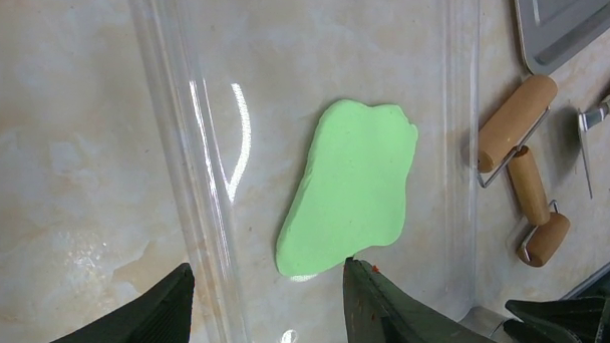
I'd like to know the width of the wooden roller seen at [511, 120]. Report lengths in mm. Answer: 31 mm.
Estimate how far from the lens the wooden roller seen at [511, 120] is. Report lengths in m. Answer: 0.373 m.
